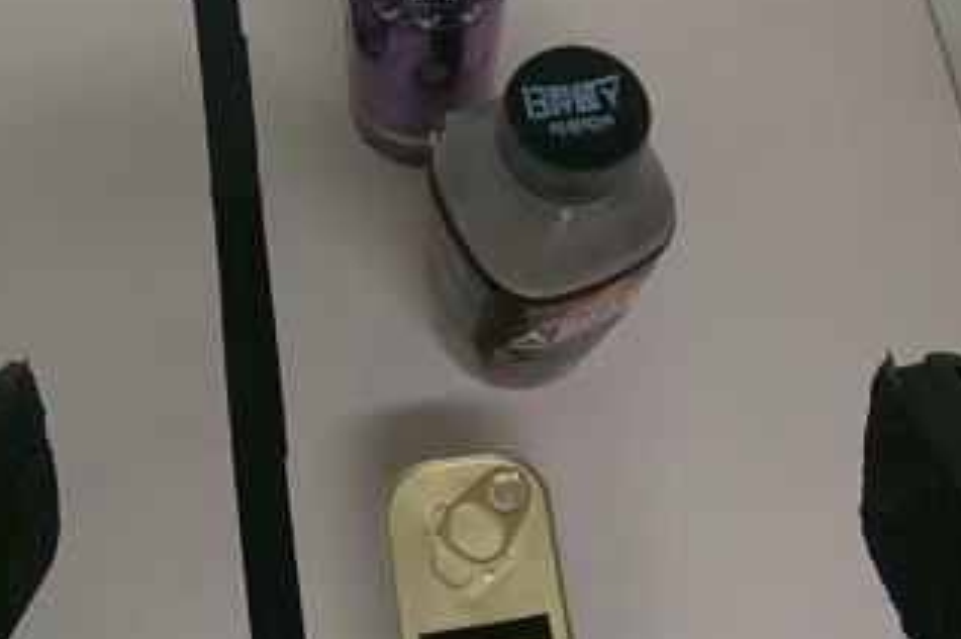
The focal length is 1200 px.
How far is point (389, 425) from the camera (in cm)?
44.6
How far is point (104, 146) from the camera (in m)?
0.469
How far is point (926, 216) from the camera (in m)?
0.503
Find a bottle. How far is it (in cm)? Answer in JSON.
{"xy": [553, 225], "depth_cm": 33.1}
